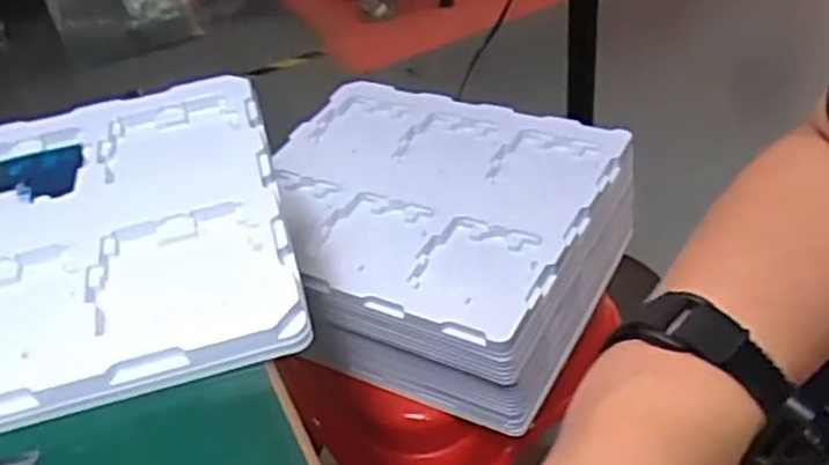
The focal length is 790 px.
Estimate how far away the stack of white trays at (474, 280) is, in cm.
75.1
